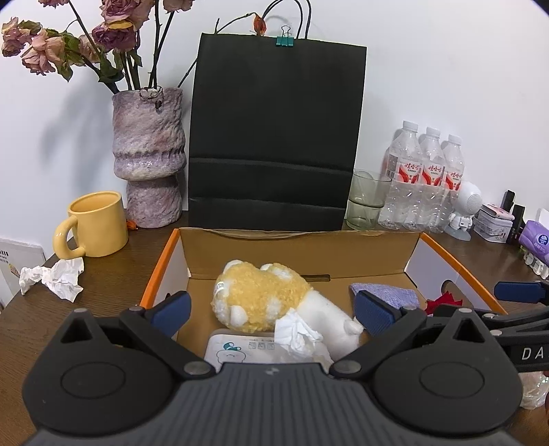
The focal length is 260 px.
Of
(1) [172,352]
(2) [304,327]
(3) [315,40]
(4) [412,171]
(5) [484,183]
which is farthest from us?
(5) [484,183]

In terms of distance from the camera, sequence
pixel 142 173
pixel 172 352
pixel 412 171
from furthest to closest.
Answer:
pixel 412 171 → pixel 142 173 → pixel 172 352

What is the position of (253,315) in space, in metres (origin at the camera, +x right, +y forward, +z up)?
(-0.014, 0.177, -0.061)

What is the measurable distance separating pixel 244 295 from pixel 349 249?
180 millimetres

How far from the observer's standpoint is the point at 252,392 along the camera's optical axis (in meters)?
0.05

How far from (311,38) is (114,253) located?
0.51m

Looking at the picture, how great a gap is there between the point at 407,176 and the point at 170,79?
0.49m

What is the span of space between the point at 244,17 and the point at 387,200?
1.415 feet

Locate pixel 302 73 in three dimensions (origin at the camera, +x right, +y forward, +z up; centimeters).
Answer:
(4.3, 32.1, 22.7)

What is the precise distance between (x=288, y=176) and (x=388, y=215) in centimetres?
24.6

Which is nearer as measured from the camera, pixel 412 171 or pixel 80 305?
pixel 80 305

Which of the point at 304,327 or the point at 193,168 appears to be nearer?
the point at 304,327

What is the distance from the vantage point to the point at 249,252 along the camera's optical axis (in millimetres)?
301

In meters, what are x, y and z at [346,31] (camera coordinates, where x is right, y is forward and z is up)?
(0.140, 0.364, 0.378)

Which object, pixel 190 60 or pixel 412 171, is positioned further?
pixel 412 171

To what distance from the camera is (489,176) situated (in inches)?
19.37

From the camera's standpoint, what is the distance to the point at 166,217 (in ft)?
1.40

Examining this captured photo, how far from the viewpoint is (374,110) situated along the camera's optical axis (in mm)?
440

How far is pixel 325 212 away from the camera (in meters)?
0.41

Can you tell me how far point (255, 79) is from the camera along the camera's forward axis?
0.33 metres

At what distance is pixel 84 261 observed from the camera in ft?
1.02

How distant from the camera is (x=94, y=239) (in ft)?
1.02

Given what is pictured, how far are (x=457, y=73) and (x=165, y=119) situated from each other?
0.61m
